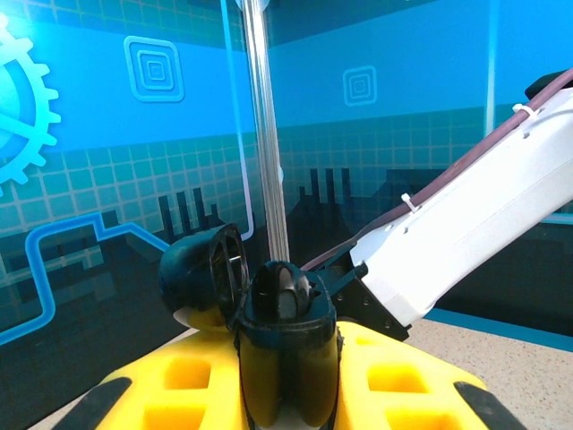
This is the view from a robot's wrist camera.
The lid located at (207, 279) has a depth from the camera of 0.07 m.
Behind the black charging case located at (286, 350), at a greater camera distance, sits the spot at pixel (521, 338), by 0.56 m.
In this image, the depth of the spot at pixel (235, 31) is roughly 0.82 m.
Measured from the camera, the spot at pixel (211, 305) is 0.07 m away.
The camera is separated from the spot at pixel (329, 229) by 0.87 m.
Relative to the camera, the spot at pixel (305, 349) sits at a depth of 0.06 m.
In camera coordinates, the spot at pixel (38, 110) has a depth of 0.52 m.
The image puts the spot at pixel (409, 287) at a depth of 0.23 m.
